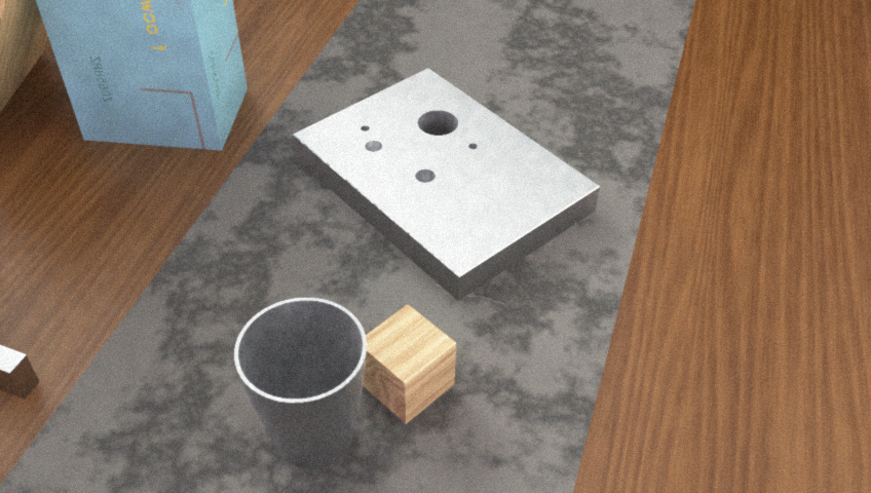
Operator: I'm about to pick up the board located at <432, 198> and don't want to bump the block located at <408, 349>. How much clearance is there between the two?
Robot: 1.4 inches
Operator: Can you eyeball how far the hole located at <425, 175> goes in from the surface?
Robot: 0.3 inches
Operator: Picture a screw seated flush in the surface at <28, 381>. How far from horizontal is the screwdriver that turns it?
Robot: 0 deg
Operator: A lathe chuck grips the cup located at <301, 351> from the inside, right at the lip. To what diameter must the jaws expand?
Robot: 1.8 inches
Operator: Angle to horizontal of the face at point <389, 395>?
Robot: 90 deg
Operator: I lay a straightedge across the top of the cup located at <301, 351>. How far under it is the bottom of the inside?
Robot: 2.1 inches
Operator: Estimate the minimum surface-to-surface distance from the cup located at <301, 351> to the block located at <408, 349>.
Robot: 0.4 inches
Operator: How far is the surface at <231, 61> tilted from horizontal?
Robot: 90 deg
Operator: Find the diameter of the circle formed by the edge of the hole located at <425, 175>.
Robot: 0.4 inches
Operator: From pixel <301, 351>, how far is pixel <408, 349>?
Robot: 1.7 inches
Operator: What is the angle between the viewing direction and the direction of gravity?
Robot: 44 deg
